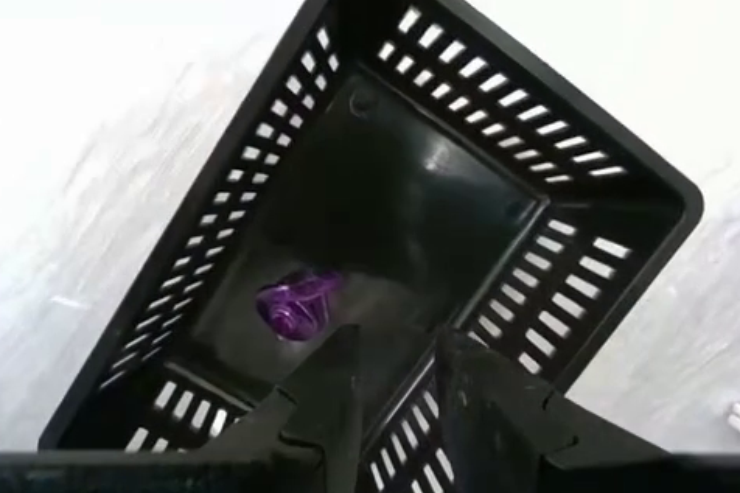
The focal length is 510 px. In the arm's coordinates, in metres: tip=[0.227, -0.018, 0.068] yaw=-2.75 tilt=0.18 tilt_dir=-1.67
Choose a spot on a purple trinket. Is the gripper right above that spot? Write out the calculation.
Purple trinket: pixel (299, 305)
Going straight down, the gripper lands at: (366, 275)
Offset right in the image ≈ -0.023 m
Offset up in the image ≈ -0.009 m
Image right, in the arm's axes = (cos(yaw), sin(yaw)) = (cos(-2.75), sin(-2.75)) = (-0.924, -0.382)
Image up, in the arm's axes = (-sin(yaw), cos(yaw)) = (0.382, -0.924)
Move = offset right × image right + offset up × image up = -0.023 × (-0.924, -0.382) + (-0.009) × (0.382, -0.924) = (0.018, 0.017) m
Target = tip + move = (0.227, -0.018) + (0.018, 0.017) = (0.245, -0.001) m
Distance to move = √(0.018² + 0.017²) = 0.025 m
Lined up (within 0.02 m)? 0.025 ≥ 0.02, so no
